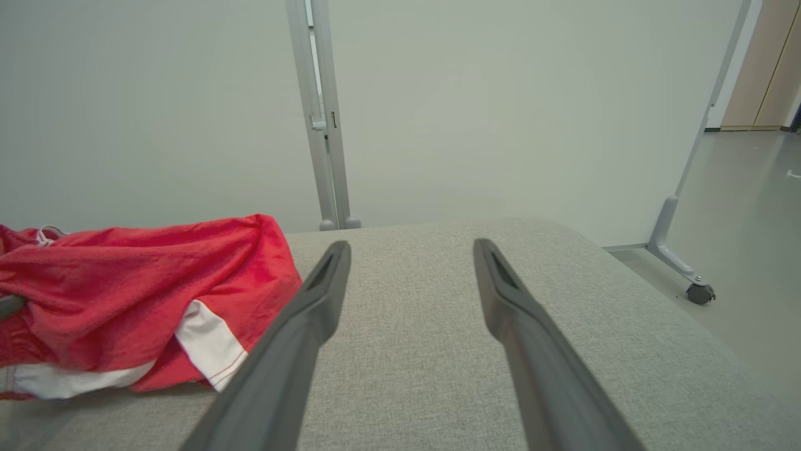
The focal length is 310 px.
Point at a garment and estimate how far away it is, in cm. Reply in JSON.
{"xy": [154, 304], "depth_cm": 23.5}
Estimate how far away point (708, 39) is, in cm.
71.1
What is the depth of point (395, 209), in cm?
82.6
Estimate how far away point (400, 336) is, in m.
0.281
